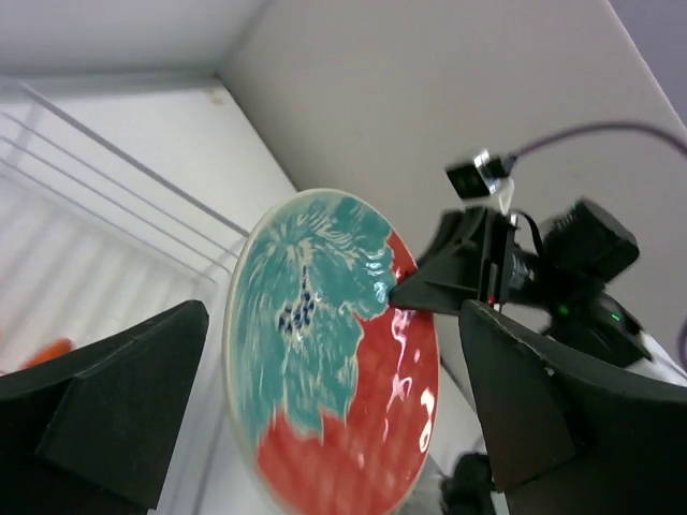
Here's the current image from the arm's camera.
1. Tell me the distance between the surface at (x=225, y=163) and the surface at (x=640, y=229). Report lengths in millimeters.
Close to 653 mm.
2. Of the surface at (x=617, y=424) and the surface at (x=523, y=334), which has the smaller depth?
The surface at (x=617, y=424), it seems.
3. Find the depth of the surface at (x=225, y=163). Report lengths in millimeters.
It's 681 mm away.
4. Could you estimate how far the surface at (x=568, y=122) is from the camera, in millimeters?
That's 613 mm.
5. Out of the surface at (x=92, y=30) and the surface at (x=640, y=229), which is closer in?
The closer one is the surface at (x=92, y=30).
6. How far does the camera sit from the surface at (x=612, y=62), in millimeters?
Its depth is about 559 mm.
